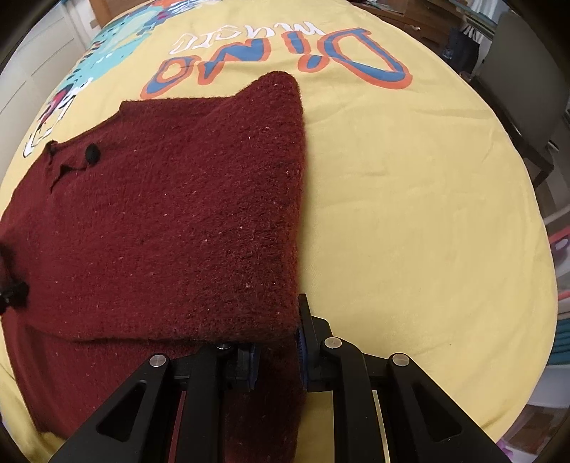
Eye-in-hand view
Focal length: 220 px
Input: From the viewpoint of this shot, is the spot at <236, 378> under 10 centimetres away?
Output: Yes
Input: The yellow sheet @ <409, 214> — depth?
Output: 13.5 centimetres
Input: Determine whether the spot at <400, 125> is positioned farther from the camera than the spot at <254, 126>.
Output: Yes
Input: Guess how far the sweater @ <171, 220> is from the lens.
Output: 12.1 centimetres
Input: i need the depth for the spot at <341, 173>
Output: 14.4 centimetres
